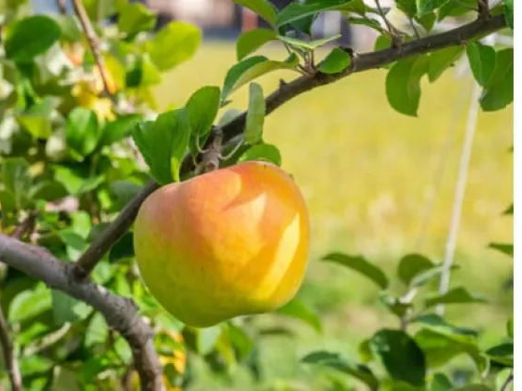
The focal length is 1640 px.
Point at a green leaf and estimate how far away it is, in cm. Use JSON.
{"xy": [164, 144], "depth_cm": 75.2}
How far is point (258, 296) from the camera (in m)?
0.724
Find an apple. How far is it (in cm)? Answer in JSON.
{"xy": [225, 243], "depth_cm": 71.2}
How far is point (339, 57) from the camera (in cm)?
72.1
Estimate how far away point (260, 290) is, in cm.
72.2
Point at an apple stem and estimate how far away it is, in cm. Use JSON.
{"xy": [212, 153], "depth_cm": 75.0}
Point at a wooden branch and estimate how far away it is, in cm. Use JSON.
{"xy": [275, 103], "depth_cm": 73.8}
